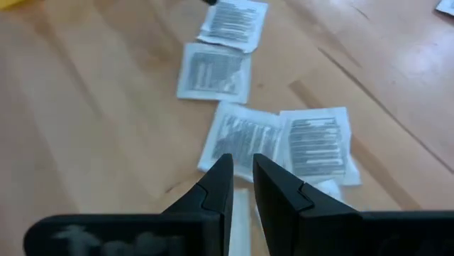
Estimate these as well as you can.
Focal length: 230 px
**Which way, up or down in the image, would the plain white packet at 215,70 have to slide to end up at the long white packet at 246,129?**
down

**Is the plain white packet at 215,70 less broad than 4 cm? Answer yes or no.**
no

